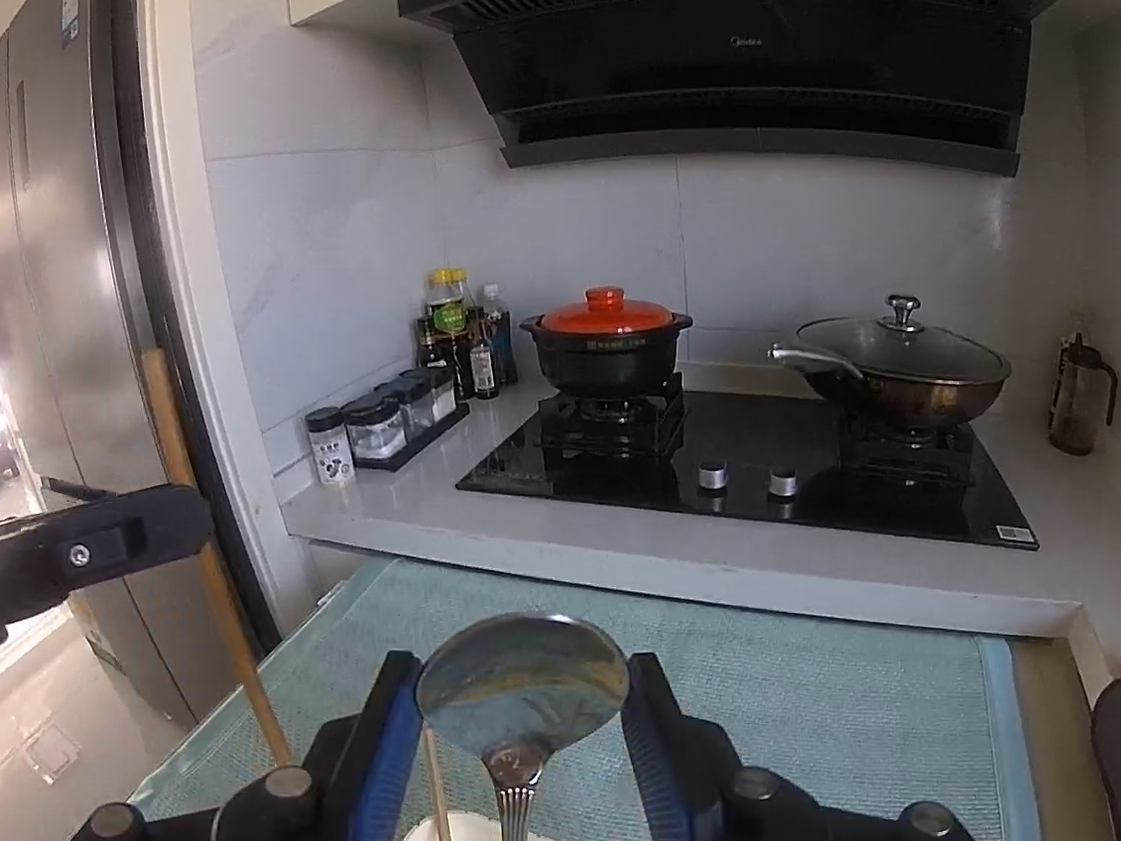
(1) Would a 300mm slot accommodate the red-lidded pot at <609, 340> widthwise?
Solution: yes
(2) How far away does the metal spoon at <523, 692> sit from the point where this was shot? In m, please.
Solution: 0.111m
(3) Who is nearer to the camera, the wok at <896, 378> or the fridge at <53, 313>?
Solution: the wok
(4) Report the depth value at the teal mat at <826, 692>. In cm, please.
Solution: 48.7cm
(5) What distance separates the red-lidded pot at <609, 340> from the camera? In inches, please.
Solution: 30.8in
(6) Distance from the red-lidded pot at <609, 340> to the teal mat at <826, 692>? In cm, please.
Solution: 51.3cm
